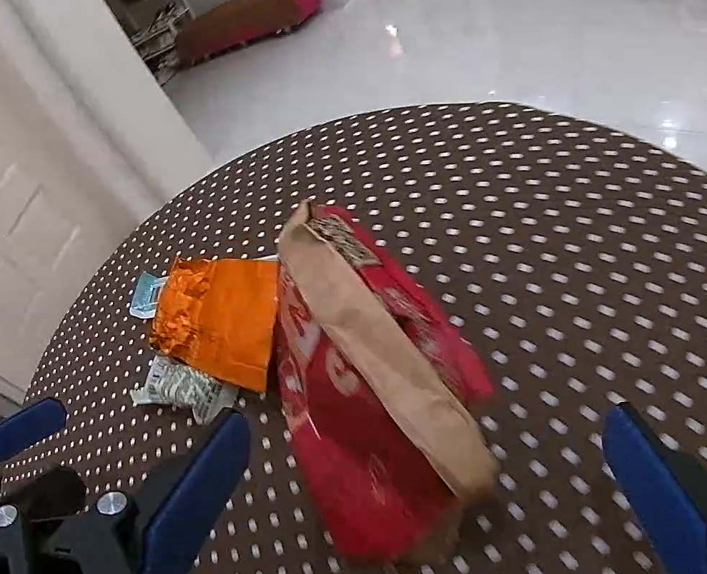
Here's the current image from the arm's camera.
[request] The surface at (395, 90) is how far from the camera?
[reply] About 1746 millimeters from the camera.
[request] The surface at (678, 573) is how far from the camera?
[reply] About 54 millimeters from the camera.
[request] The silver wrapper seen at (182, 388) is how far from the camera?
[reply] About 221 millimeters from the camera.
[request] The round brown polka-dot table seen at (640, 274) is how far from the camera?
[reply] About 160 millimeters from the camera.
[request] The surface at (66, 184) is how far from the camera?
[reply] About 1574 millimeters from the camera.
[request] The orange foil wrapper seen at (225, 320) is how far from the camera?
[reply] About 225 millimeters from the camera.
